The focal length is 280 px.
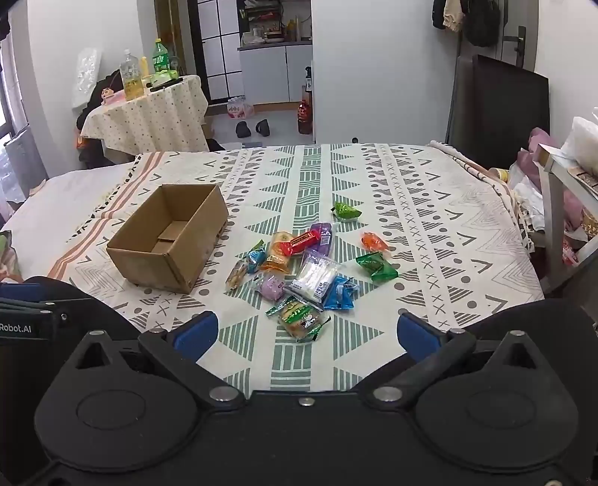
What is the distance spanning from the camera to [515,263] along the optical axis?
425 millimetres

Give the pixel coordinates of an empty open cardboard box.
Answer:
[169, 243]

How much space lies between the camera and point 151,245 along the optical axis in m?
0.530

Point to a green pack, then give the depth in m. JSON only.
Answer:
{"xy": [345, 210], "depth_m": 0.557}

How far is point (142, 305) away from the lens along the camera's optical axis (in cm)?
43.1

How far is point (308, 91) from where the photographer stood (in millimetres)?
1956

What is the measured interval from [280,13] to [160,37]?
153.7 centimetres

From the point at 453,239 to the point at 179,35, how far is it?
3.807m

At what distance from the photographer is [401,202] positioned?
622 millimetres

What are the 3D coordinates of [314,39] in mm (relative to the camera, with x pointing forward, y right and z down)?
(1354, 45, -1253)

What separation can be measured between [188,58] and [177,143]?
2748mm

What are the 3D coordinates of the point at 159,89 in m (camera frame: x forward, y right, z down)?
(0.923, -0.624, -0.660)

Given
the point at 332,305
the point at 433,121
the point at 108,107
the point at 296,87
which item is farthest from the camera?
the point at 296,87

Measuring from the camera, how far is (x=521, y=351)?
6.4 cm

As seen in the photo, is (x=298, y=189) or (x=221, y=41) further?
(x=221, y=41)

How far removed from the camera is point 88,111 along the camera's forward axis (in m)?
1.227

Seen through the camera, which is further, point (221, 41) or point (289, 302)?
point (221, 41)

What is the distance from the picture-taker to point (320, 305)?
1.336ft

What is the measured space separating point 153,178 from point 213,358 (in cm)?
71.2
